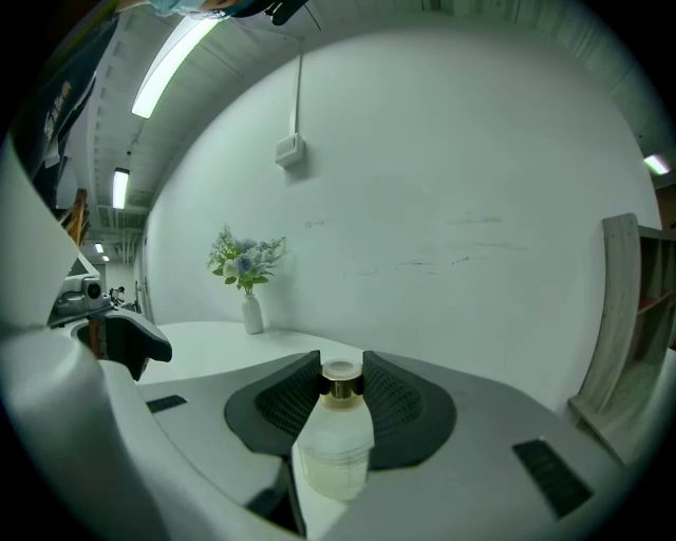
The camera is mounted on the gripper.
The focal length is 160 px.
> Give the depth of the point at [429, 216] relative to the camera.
35.4 centimetres.
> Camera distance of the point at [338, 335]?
45.4 centimetres.
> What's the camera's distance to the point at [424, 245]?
36.4 centimetres.
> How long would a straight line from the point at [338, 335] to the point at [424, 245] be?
34.3 centimetres.
